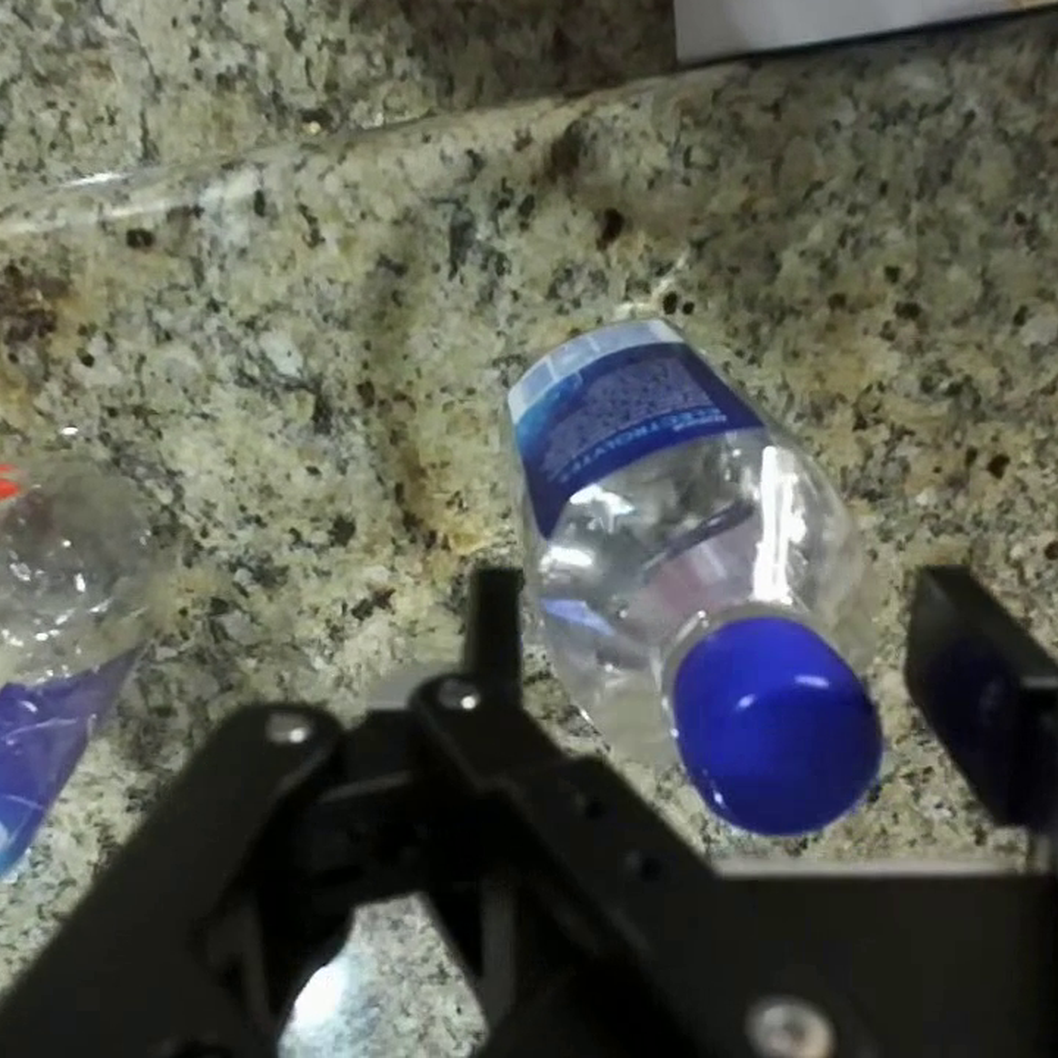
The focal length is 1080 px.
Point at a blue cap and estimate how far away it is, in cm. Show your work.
Pixel: (775, 710)
Opposite edges: (707, 634), (838, 817)
Size in pixels = sqrt((838 - 707)^2 + (817 - 634)^2) = 225 px
Physical size ≈ 3.2 cm
Depth = focal length * physical size / size in pixels = 1080 * 3.2 / 225 = 15.4 cm
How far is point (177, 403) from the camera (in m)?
0.314
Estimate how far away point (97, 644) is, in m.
0.286
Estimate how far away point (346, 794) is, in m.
0.111
